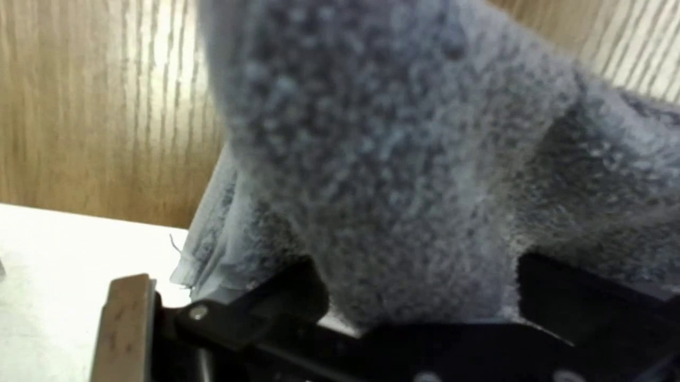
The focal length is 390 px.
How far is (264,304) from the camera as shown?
0.10m

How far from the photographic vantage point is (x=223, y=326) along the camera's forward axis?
0.289 feet

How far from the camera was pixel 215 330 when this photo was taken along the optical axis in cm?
8.7

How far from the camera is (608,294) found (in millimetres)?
99
